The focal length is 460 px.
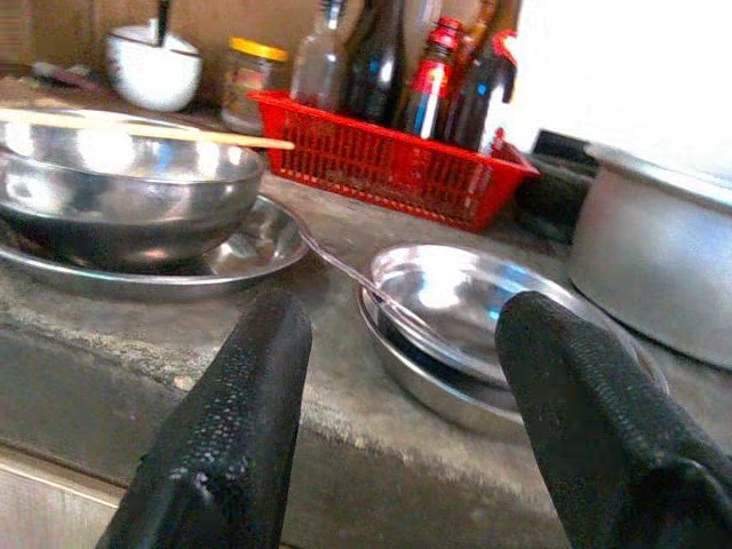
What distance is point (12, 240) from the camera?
0.228m

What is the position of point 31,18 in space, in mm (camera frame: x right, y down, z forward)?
(-512, -383, 711)

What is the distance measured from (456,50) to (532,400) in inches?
19.66

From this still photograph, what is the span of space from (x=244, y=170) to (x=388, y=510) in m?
0.210

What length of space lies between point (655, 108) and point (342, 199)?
1.578 feet

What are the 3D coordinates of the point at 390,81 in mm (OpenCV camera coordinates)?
(27, -212, 524)

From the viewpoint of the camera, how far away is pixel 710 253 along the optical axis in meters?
0.326

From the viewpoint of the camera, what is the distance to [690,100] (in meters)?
0.644

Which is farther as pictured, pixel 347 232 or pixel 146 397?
pixel 347 232

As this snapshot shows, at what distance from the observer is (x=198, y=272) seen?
0.918 ft

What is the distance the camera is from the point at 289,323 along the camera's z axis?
0.088 m

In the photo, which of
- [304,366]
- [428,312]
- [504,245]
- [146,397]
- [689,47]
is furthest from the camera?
[689,47]

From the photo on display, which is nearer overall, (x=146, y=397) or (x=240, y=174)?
(x=146, y=397)

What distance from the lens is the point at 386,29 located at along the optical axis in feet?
1.684

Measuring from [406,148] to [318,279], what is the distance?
22.4 centimetres

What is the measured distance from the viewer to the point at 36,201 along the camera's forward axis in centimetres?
21.2

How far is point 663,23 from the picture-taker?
0.615 meters

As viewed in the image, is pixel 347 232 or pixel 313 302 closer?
pixel 313 302

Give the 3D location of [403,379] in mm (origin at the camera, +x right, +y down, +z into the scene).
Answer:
(18, 53, 224)

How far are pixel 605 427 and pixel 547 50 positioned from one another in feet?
2.314

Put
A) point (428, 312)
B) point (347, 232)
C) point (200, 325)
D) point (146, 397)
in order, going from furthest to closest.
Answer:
point (347, 232)
point (428, 312)
point (200, 325)
point (146, 397)

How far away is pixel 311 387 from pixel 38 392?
0.423ft

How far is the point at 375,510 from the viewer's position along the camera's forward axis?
21.1cm
